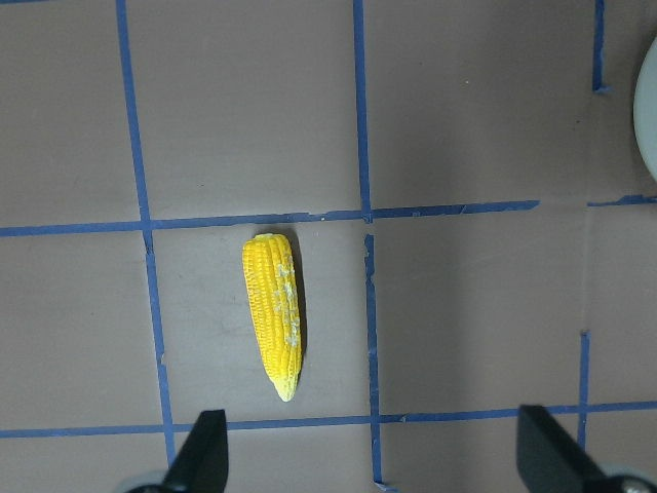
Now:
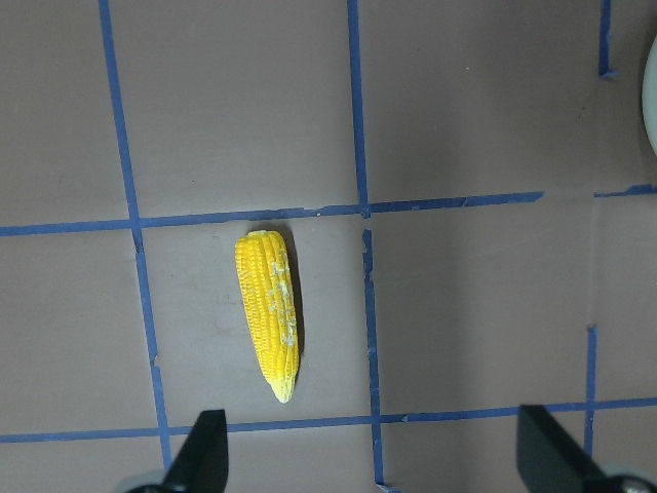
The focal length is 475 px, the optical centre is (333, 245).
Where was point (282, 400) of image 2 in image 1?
[285, 398]
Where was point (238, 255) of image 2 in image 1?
[246, 257]
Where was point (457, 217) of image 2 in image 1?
[456, 223]
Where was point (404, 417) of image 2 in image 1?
[403, 417]
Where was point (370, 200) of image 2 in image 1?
[372, 206]
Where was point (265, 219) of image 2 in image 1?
[271, 222]
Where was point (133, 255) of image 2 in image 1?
[143, 256]
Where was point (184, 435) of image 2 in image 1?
[186, 434]
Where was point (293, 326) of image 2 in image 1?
[296, 326]
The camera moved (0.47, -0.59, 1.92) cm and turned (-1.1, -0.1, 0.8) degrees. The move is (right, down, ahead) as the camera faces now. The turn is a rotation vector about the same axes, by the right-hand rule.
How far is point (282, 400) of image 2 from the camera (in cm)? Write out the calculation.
Match in image 1: (285, 398)
Lens distortion: small
Without the rotation = (285, 398) rotated by (1.1, 0.1, -0.8) degrees = (288, 389)
Disparity in y = 389 - 400 = -11 px
Pixels from centre = 389 - 245 = 144 px
Depth = (focal length * move down - pixels from centre * move ahead) / disparity = (475 * (-0.59) - 144 * 1.92) / (-11) = (-280.25 - 276.48) / (-11) = -556.73 / (-11) = 50.6 cm
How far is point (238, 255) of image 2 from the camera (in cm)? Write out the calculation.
Match in image 1: (246, 257)
Lens distortion: small
Without the rotation = (246, 257) rotated by (1.1, 0.1, -0.8) degrees = (247, 249)
Disparity in x = 247 - 238 = 9 px, too small to triangulate
Depth by eye ~ 46.5 cm
